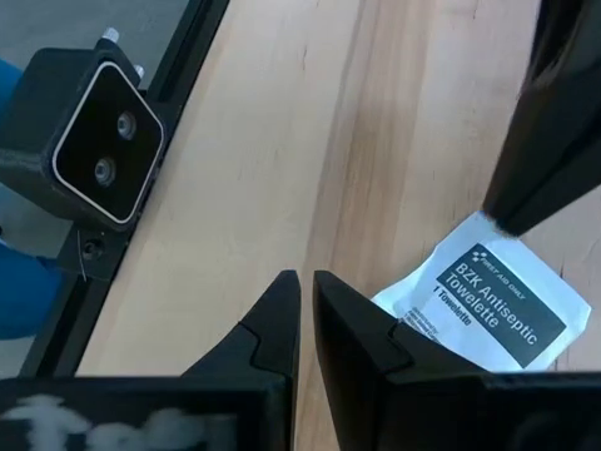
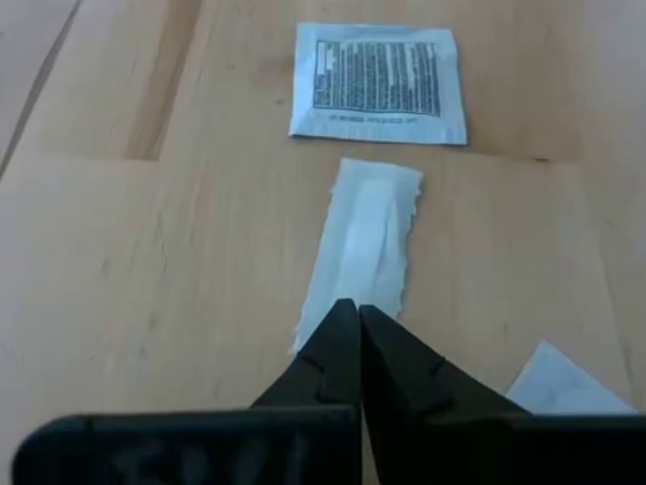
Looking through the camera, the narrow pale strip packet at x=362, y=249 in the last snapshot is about 12.0 centimetres away.
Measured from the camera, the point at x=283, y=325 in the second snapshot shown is 11.0 centimetres away.
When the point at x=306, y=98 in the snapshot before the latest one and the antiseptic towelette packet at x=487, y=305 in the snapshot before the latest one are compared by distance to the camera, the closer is the antiseptic towelette packet at x=487, y=305 in the snapshot before the latest one.
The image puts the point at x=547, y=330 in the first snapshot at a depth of 13.2 centimetres.
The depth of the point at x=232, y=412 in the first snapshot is 3.5 centimetres.
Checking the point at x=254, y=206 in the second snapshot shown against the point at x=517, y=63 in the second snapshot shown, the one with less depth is the point at x=254, y=206 in the second snapshot shown.
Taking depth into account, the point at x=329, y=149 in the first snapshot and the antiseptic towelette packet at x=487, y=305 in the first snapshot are 7.9 centimetres apart.
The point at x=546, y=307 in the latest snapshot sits 11.5 centimetres from the camera.
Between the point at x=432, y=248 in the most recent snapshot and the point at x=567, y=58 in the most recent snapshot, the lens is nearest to the point at x=432, y=248 in the most recent snapshot.
